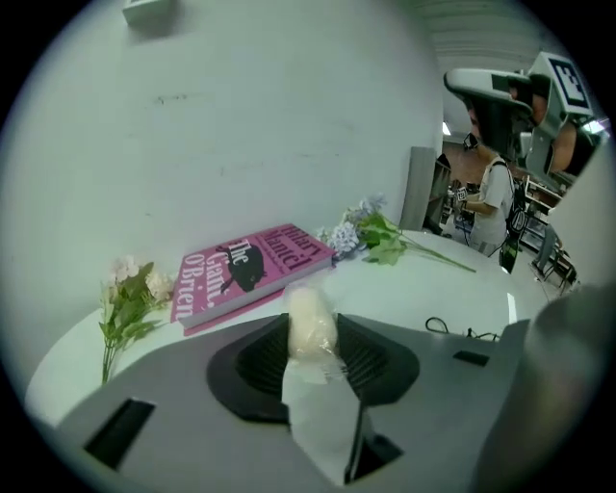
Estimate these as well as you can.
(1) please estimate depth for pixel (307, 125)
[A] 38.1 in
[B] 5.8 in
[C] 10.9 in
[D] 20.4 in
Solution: C
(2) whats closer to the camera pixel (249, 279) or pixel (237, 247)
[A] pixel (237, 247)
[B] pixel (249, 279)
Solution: B
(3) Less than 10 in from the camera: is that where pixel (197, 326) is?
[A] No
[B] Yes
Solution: B
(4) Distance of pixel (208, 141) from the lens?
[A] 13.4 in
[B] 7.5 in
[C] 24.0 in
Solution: B
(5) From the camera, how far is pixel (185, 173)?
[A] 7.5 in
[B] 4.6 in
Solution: A
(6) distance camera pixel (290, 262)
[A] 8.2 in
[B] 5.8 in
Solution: A
